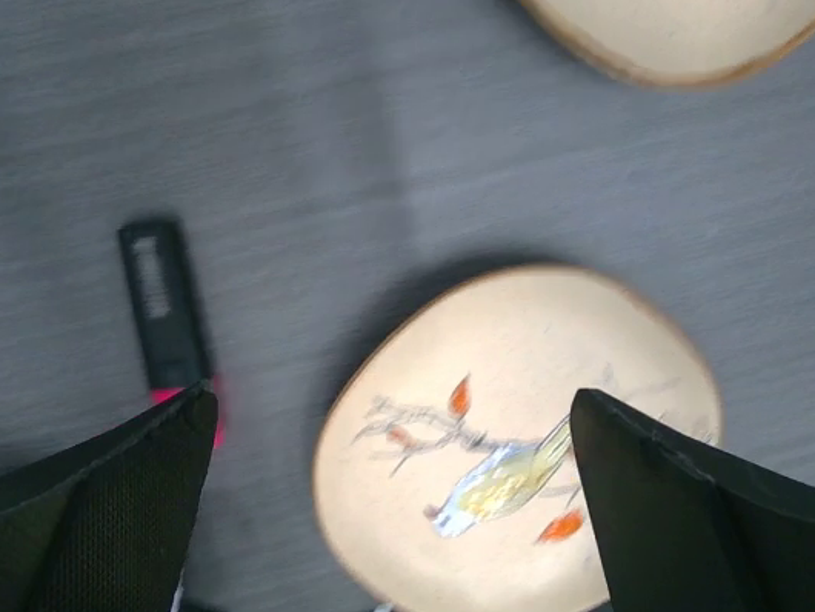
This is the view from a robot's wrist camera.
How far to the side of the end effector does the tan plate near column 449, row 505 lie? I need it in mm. 23 millimetres to the right
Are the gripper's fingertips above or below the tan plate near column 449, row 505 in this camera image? above
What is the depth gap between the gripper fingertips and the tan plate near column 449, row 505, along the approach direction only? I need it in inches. 1.7 inches
